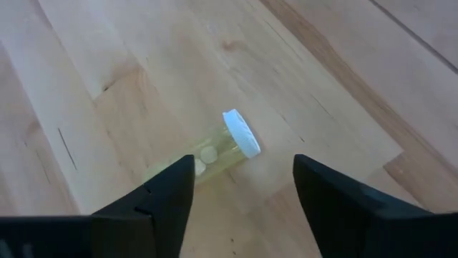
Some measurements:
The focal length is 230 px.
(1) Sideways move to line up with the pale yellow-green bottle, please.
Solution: 0.9 cm to the left
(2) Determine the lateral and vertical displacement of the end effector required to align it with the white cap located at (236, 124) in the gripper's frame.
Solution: 0.6 cm to the left and 1.4 cm up
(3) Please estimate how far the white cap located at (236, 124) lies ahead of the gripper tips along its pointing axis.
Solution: 1.9 cm
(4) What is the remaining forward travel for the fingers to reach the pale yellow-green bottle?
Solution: 2.7 cm
